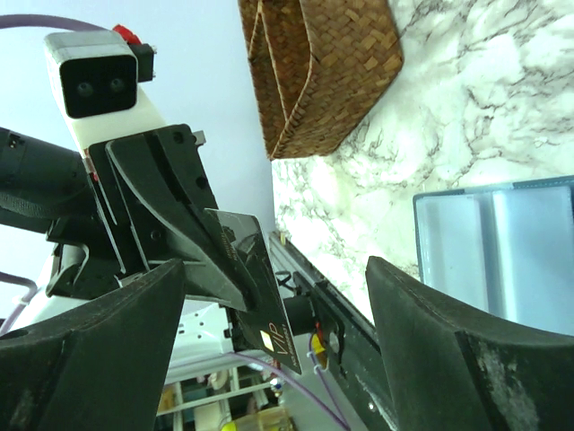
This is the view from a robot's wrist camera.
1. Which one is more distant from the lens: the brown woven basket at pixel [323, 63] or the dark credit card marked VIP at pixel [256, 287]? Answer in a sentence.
Comparing the brown woven basket at pixel [323, 63] with the dark credit card marked VIP at pixel [256, 287], the object at greater depth is the brown woven basket.
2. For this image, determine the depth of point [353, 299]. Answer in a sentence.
The estimated depth of point [353, 299] from the camera is 44.6cm.
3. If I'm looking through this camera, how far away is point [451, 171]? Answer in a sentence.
Along the camera's viewing axis, point [451, 171] is 25.6cm out.
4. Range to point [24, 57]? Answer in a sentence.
The distance from the camera to point [24, 57] is 61.1cm.
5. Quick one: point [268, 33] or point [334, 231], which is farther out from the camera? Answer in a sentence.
Of point [334, 231] and point [268, 33], the camera is farther from point [334, 231].
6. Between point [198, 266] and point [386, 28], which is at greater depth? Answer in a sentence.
Comparing how far point [198, 266] and point [386, 28] are from the camera, the farther is point [386, 28].
